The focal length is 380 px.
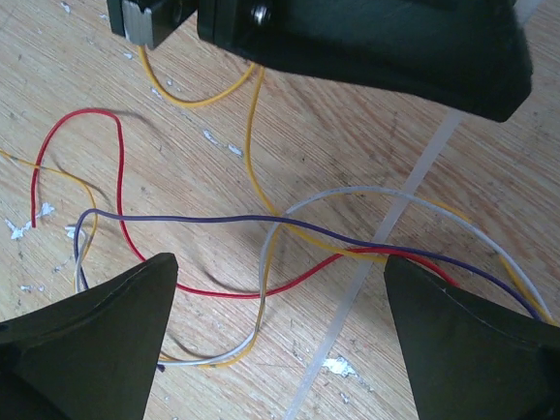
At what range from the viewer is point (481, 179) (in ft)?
0.458

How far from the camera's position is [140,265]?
4.92 inches

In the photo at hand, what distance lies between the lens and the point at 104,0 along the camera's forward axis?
0.661 ft

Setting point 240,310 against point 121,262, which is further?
point 121,262

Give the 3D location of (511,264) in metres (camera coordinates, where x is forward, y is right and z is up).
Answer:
(0.136, 0.085, -0.020)

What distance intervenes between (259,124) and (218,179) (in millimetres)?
32

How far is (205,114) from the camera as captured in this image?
7.15 inches

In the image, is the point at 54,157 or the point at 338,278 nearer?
the point at 338,278

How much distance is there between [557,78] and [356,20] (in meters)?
0.087

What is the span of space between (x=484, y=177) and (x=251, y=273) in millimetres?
105

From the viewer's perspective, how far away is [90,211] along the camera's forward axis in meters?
0.209

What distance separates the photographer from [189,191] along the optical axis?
18.6 centimetres

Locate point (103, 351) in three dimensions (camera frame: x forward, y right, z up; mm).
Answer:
(91, -42, -34)

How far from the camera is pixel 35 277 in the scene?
0.742 feet

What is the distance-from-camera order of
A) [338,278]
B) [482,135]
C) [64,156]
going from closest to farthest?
[482,135] → [338,278] → [64,156]

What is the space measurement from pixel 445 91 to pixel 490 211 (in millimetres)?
61

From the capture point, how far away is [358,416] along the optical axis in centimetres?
15.9
